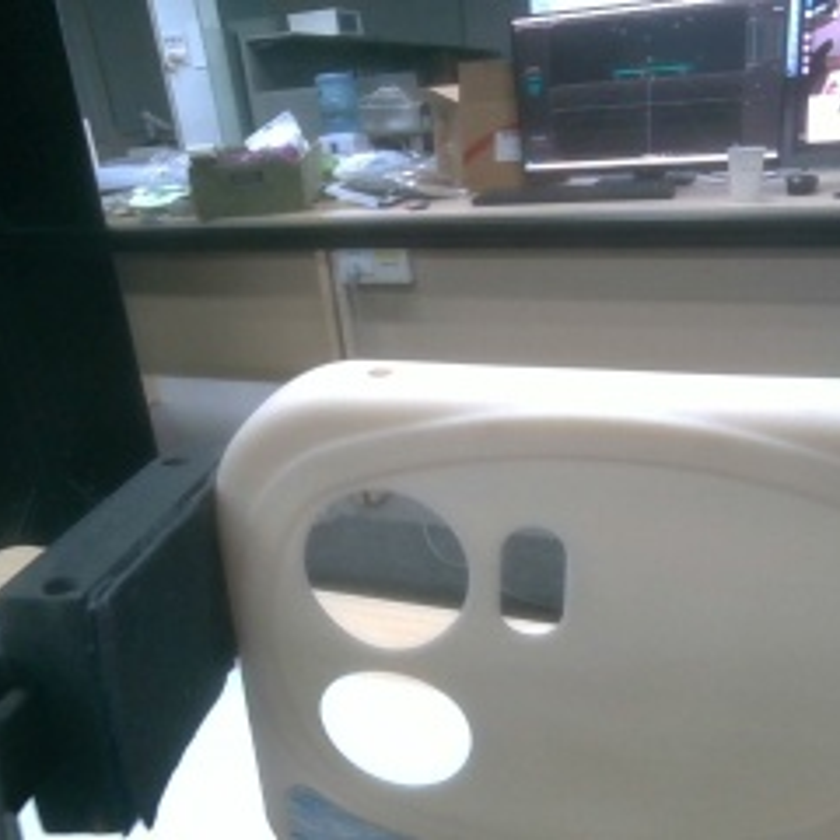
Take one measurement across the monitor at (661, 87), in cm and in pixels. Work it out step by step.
Real span ≈ 59.2 cm
Edges: (520, 100), (781, 77)
Apparent span = sqrt((781 - 520)^2 + (100 - 77)^2) = 262 px
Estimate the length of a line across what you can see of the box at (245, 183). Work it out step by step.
Real span ≈ 28.6 cm
Edges: (190, 186), (320, 181)
Apparent span = sqrt((320 - 190)^2 + (186 - 181)^2) = 130 px
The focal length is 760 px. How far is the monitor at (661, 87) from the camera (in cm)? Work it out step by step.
Distance from the camera = focal length * real span / apparent span = 760 * 59.2 / 262 = 171.7 cm
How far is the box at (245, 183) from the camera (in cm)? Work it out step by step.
Distance from the camera = focal length * real span / apparent span = 760 * 28.6 / 130 = 167.2 cm
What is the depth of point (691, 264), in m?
1.532
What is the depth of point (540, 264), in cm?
161.7
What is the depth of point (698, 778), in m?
0.085
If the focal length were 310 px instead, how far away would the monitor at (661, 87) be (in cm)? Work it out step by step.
Distance from the camera = focal length * real span / apparent span = 310 * 59.2 / 262 = 70.0 cm
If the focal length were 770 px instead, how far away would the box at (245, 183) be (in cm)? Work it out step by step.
Distance from the camera = focal length * real span / apparent span = 770 * 28.6 / 130 = 169.4 cm
